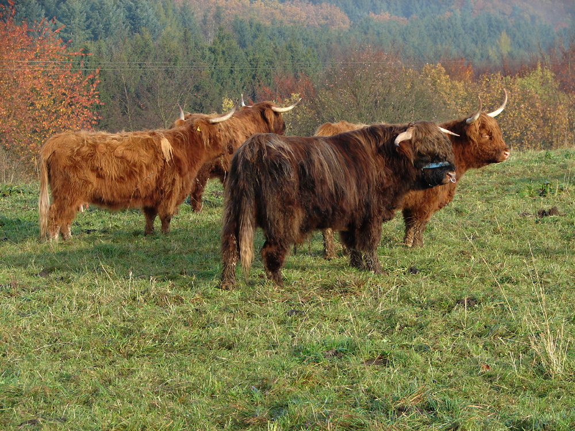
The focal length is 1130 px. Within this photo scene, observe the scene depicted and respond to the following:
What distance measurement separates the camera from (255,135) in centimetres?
1036

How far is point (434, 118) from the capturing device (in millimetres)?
55062

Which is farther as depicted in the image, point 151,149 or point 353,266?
point 151,149

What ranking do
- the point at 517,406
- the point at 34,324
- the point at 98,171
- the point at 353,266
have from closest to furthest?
1. the point at 517,406
2. the point at 34,324
3. the point at 353,266
4. the point at 98,171

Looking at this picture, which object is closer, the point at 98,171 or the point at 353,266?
the point at 353,266

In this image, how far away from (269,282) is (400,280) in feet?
4.15

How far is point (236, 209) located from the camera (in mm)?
10031

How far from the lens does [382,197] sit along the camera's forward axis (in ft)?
37.7

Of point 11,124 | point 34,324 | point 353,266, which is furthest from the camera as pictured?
point 11,124

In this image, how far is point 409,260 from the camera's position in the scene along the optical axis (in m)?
12.3

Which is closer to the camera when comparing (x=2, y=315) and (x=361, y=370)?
(x=361, y=370)

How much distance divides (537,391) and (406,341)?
4.87 feet

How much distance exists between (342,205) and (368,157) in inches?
32.1

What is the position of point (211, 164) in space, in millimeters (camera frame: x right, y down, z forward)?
(-1307, -890, 19484)

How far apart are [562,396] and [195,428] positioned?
206 centimetres

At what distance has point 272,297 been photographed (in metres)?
9.80

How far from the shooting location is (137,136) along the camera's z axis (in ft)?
51.4

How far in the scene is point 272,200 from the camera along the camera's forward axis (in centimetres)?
988

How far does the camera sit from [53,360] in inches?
298

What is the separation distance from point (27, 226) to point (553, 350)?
1123 centimetres

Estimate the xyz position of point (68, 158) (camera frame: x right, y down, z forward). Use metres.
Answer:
(-2.78, -0.73, 14.34)

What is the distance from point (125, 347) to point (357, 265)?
4.27 meters

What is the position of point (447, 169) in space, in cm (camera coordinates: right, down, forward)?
(166, -48, 1167)
